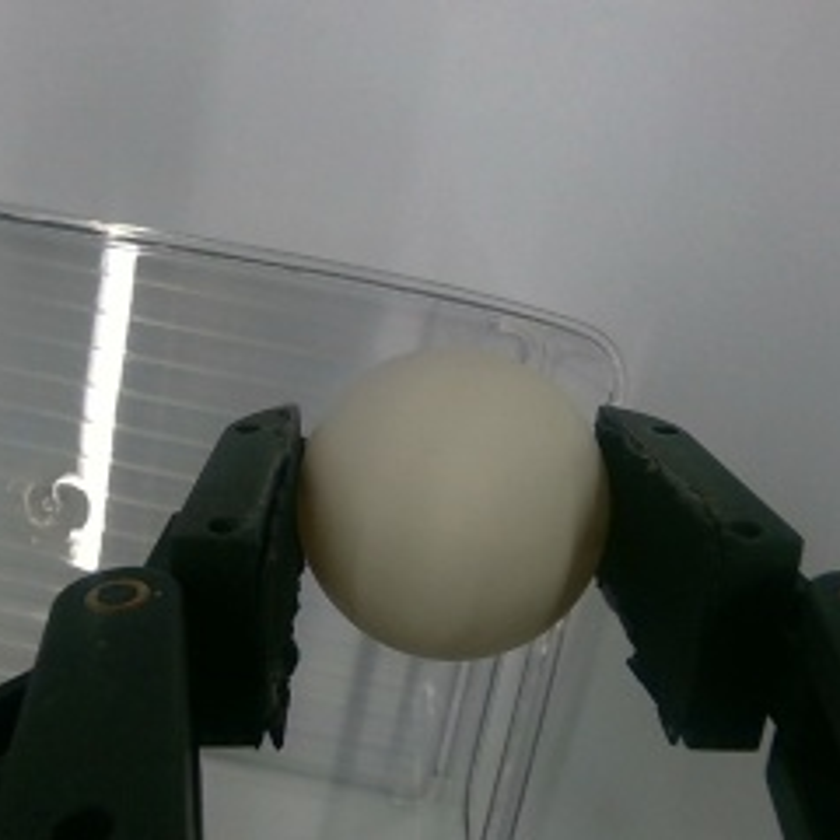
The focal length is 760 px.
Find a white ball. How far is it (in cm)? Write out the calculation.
Pixel: (449, 481)
Endpoints: (302, 504), (607, 504)
Size in pixels = 607 - 302 = 305 px
Real size ≈ 3.4 cm
Depth = focal length * real size / size in pixels = 760 * 3.4 / 305 = 8.5 cm
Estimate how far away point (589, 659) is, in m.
0.230
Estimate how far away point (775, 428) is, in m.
0.213
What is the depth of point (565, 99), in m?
0.198
